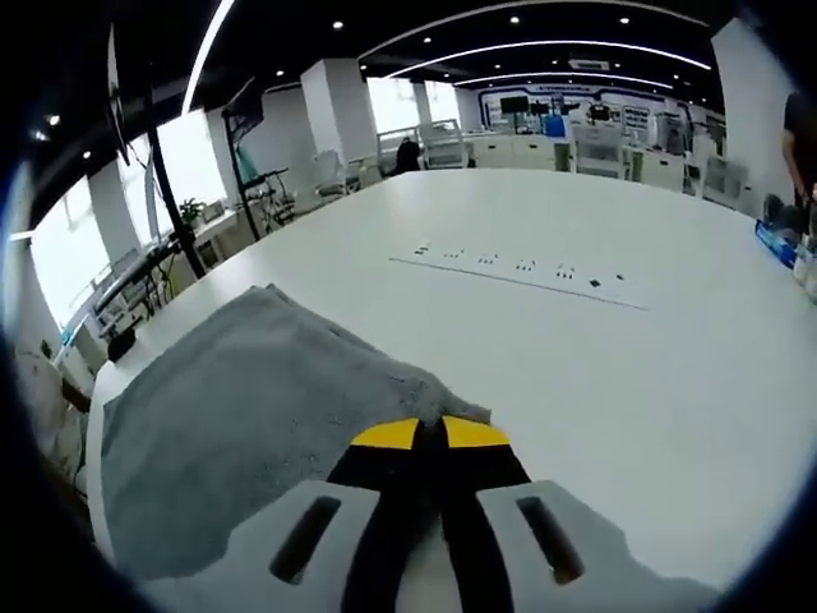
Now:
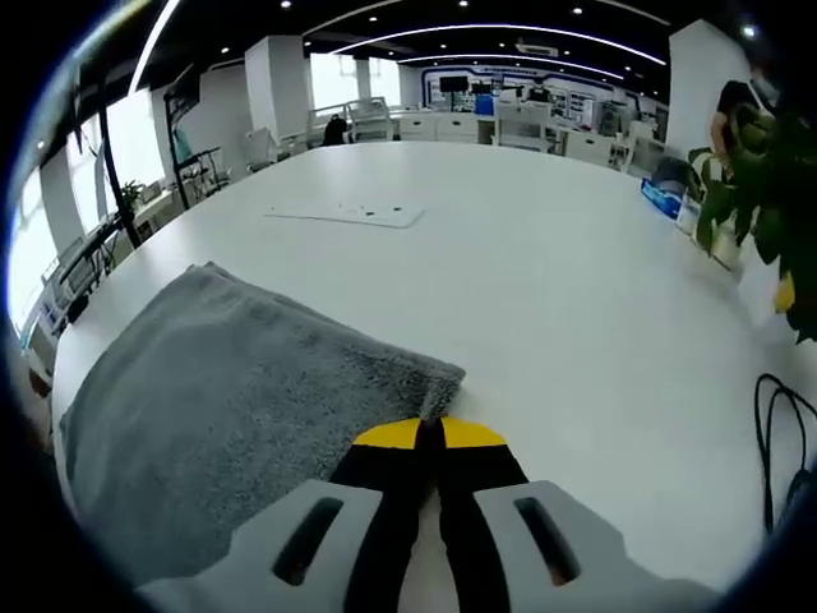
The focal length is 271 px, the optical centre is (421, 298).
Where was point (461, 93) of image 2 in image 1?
[524, 114]
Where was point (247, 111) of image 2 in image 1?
[309, 134]
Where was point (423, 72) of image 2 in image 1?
[479, 94]
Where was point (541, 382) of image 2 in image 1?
out of view
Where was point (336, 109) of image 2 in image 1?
[401, 132]
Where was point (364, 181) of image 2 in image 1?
[530, 224]
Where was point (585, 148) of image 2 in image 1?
[660, 171]
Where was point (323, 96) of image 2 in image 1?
[384, 120]
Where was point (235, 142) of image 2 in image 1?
[300, 164]
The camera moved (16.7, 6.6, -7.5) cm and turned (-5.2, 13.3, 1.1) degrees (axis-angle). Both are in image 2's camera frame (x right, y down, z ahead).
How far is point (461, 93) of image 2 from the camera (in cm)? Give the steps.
Same point in image 1: (524, 114)
Lens distortion: too large to triangulate
Estimated depth ≈ 429.0 cm
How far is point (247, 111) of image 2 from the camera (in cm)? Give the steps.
Same point in image 1: (309, 134)
Lens distortion: too large to triangulate
Estimated depth ≈ 318.0 cm
